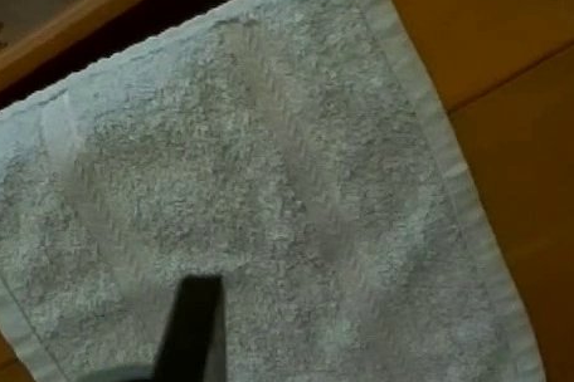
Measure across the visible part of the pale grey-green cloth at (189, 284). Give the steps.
Physical size ≈ 23.2 cm
Edge pixels: (15, 354), (468, 172)
Size in the image = √((468 - 15)² + (354 - 172)²) = 488 px
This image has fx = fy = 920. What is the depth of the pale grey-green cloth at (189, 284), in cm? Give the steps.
Distance from the camera = focal length · physical size / size in the image = 920 · 23.2 / 488 = 43.7 cm
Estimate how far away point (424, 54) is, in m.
0.399
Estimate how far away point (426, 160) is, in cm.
41.2
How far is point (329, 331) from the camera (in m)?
0.439
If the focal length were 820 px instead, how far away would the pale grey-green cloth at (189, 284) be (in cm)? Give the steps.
Distance from the camera = focal length · physical size / size in the image = 820 · 23.2 / 488 = 39.0 cm
